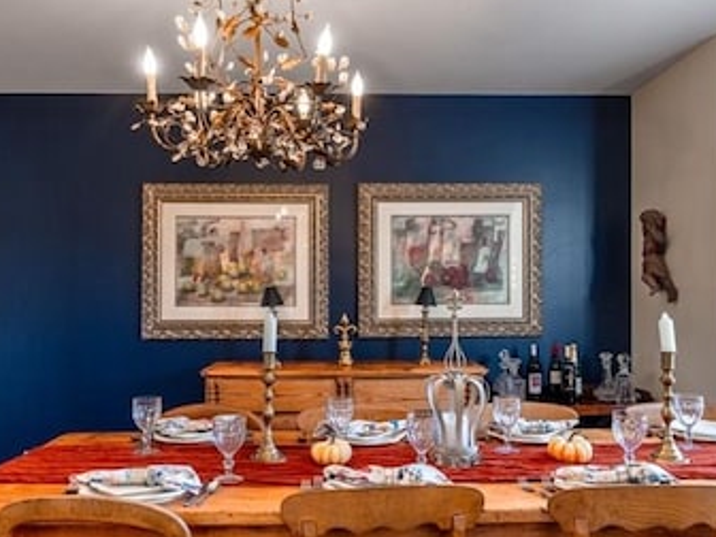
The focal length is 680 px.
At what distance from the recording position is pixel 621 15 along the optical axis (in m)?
3.02

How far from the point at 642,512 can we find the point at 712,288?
6.71 feet

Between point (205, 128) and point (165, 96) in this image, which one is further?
point (165, 96)

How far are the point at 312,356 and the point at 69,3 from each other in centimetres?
225

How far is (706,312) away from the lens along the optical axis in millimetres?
3341

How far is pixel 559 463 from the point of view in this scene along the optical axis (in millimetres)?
2096

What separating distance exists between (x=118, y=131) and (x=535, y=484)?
3305 millimetres

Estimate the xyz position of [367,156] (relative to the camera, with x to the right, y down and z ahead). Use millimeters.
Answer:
(56, -673, 4159)

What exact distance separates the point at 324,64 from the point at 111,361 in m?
2.72

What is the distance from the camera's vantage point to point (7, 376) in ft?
13.2

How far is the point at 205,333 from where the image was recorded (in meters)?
4.06

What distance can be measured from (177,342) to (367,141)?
1.67 meters

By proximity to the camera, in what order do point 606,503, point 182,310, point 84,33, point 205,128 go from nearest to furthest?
point 606,503, point 205,128, point 84,33, point 182,310

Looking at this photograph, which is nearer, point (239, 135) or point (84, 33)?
point (239, 135)

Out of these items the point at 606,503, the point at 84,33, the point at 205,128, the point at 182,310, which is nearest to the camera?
the point at 606,503

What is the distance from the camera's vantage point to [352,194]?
415cm

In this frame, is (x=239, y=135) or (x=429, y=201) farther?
(x=429, y=201)

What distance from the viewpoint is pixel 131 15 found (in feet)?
9.78

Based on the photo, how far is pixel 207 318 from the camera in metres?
4.06

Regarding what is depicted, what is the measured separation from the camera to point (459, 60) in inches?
141

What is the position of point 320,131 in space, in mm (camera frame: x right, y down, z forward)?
(-121, -437, 2195)

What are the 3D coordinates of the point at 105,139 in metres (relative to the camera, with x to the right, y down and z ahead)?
(-1.53, -0.77, 4.12)

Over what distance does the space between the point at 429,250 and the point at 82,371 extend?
7.27 ft
